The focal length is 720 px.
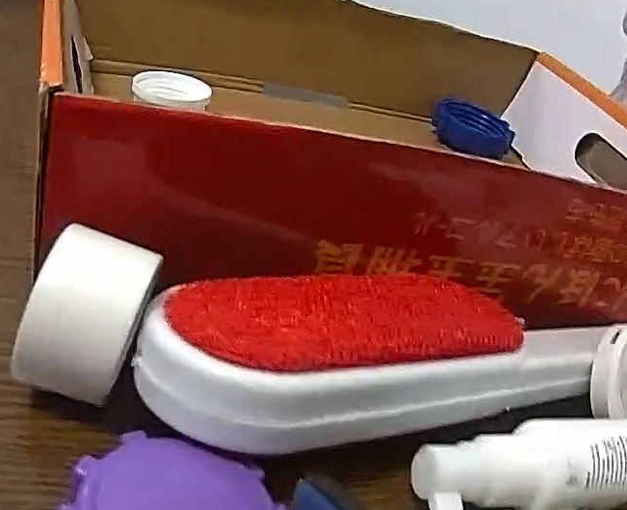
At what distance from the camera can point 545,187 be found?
9.58 inches

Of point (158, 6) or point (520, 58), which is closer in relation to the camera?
point (158, 6)

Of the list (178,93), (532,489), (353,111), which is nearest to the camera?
(532,489)

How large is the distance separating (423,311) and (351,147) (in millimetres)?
53

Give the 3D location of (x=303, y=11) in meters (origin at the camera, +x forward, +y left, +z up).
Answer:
(0.414, 0.001, 0.145)

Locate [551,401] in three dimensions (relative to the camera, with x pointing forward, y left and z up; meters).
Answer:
(0.232, -0.082, -0.047)

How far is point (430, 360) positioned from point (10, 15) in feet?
1.348

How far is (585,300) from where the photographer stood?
0.943 ft

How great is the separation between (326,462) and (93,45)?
0.291 meters

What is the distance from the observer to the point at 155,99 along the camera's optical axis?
342 millimetres

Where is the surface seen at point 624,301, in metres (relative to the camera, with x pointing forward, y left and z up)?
(0.295, -0.138, -0.017)

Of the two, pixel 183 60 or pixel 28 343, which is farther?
pixel 183 60

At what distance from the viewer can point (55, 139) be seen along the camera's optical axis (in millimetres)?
187

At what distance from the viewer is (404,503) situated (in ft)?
0.632

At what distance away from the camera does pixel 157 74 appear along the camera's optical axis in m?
0.364

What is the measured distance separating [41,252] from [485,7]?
51.07 inches

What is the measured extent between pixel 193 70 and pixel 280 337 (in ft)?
0.914

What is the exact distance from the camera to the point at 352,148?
21.4cm

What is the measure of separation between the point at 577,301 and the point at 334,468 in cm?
14.4

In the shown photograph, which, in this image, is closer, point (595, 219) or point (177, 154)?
point (177, 154)

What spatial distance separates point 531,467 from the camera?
0.187m

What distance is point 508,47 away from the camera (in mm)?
467

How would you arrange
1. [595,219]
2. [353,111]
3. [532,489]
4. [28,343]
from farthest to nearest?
[353,111], [595,219], [532,489], [28,343]
